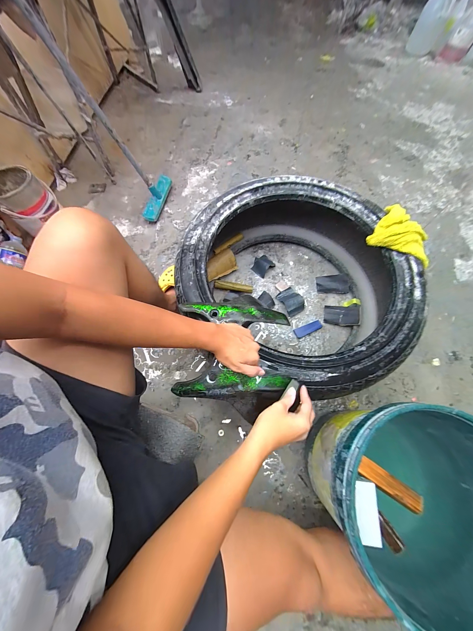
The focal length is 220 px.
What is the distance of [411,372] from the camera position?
2.359 ft

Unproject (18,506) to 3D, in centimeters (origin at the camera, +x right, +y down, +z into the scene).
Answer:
(-15.2, 13.3, 15.1)

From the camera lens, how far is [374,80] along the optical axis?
1.527 meters

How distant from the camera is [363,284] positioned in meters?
0.835

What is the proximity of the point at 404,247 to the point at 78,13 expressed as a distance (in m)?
1.695

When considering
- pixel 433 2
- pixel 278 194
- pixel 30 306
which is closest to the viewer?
pixel 30 306

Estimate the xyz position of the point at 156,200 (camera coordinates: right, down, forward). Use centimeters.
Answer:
(-34.2, -49.4, 92.4)

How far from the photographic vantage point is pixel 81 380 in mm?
320

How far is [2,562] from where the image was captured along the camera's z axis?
0.132m

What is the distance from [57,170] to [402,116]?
190.8 cm

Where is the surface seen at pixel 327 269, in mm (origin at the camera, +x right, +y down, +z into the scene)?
(358, -182, 851)

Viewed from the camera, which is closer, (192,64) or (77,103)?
(77,103)

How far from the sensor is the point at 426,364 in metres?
0.731

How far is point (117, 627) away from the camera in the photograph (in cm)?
18.8

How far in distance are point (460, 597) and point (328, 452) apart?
264mm

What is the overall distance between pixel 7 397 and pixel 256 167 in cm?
126.9

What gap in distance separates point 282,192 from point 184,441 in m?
0.741

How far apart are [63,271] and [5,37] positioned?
2.771 ft

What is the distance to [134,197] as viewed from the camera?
0.975 meters

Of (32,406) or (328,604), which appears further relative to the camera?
(328,604)

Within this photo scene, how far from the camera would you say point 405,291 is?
0.549 meters

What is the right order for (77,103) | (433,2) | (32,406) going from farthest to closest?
1. (433,2)
2. (77,103)
3. (32,406)

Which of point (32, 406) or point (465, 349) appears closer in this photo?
point (32, 406)
